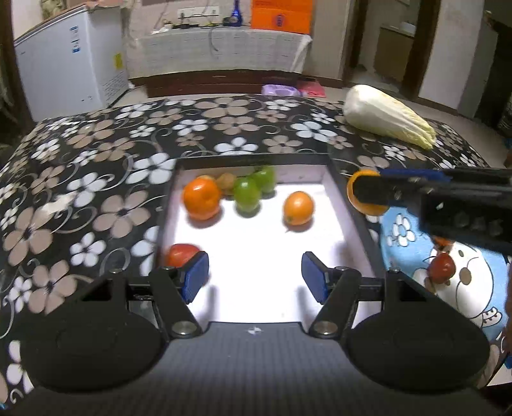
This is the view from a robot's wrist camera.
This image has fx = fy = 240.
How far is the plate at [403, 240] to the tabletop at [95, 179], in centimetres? 39.4
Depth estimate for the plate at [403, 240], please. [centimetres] 22.3
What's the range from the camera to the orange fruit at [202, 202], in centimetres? 21.7
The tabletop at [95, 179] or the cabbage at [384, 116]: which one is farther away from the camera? cabbage
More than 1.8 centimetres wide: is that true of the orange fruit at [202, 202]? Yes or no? Yes
